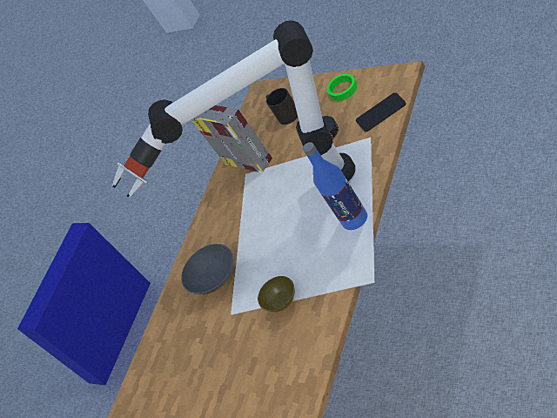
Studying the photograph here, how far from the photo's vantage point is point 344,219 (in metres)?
2.202

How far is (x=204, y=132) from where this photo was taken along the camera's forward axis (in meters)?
2.519

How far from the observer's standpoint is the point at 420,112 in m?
3.662

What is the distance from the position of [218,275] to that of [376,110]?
672mm

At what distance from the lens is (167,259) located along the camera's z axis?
3827 millimetres

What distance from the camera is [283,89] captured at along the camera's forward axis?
2.604m

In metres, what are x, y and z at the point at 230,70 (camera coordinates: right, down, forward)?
(-0.122, -0.347, 2.105)

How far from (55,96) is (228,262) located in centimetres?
323.1

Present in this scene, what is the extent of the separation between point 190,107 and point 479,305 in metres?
1.364

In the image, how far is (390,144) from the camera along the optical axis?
7.761ft

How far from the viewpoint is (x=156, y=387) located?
87.08 inches

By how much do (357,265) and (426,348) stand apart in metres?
0.912

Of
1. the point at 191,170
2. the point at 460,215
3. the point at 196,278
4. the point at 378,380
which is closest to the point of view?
the point at 196,278

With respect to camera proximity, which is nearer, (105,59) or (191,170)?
(191,170)

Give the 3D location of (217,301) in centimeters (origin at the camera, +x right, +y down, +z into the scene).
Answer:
(-16.9, 25.5, 230.0)

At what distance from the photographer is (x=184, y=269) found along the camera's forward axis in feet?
7.790

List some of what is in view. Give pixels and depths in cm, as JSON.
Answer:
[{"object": "mug", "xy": [282, 105], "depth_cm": 257.0}, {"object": "phone", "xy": [380, 111], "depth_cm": 245.4}]

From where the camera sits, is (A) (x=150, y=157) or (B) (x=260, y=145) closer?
(A) (x=150, y=157)
